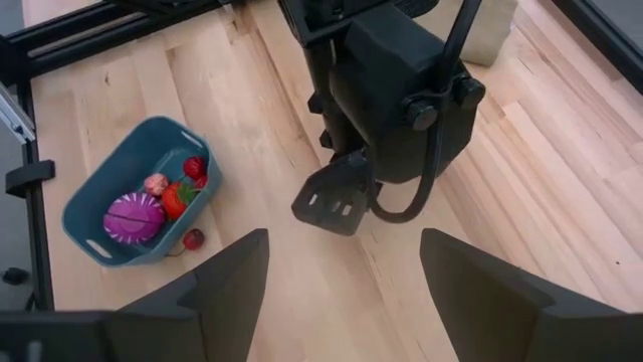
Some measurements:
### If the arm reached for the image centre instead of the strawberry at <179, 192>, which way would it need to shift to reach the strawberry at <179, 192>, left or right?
left

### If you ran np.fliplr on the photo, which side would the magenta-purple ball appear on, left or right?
right

